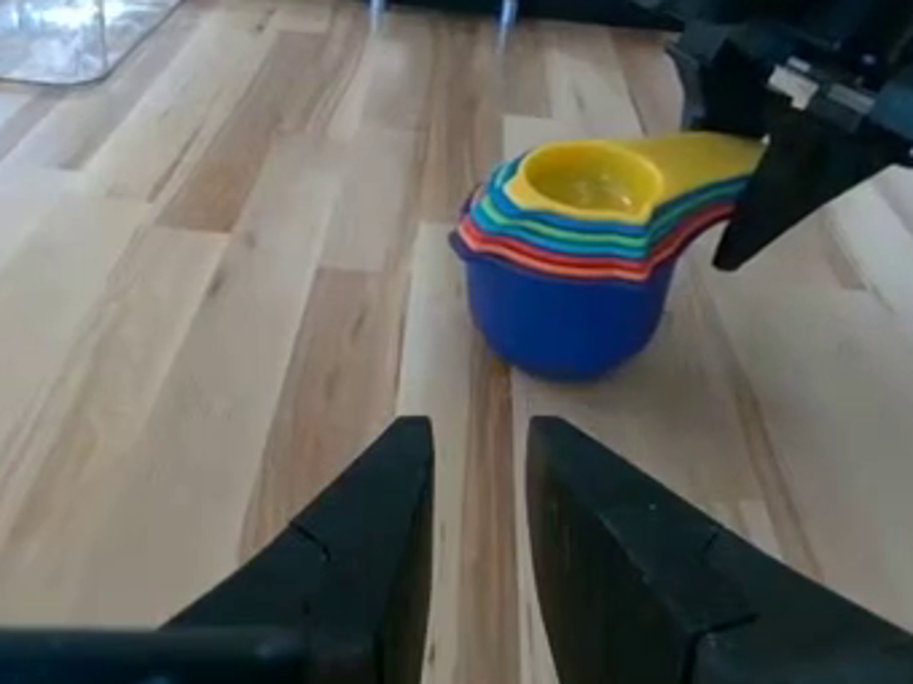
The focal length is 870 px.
- The measuring cups — depth?
- 30.9cm.
- How wide does the measuring cups measure?
- Roughly 7.6cm.
